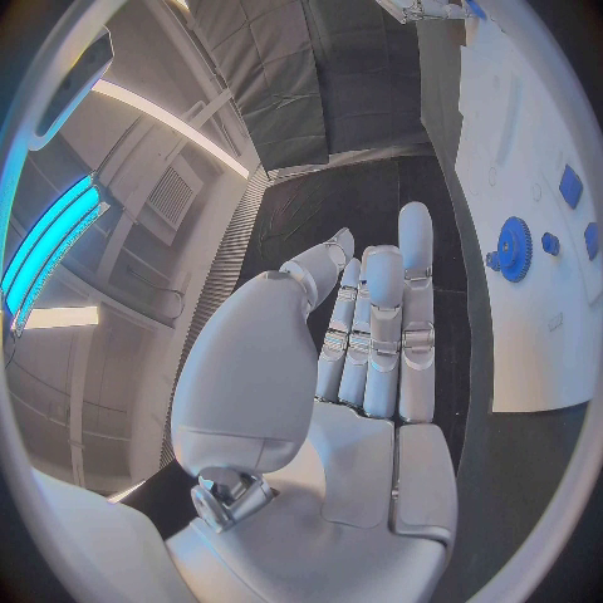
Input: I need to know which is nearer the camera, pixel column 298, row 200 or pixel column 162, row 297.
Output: Should be pixel column 298, row 200.
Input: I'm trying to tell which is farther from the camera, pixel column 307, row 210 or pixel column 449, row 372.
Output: Pixel column 307, row 210 is further away.
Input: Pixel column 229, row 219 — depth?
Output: Roughly 1420 millimetres.
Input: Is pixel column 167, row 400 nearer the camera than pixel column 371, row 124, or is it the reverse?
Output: Going with pixel column 371, row 124.
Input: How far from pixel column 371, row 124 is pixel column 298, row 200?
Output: Best guess: 648 millimetres.
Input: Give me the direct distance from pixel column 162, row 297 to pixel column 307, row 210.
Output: 1547 millimetres or so.
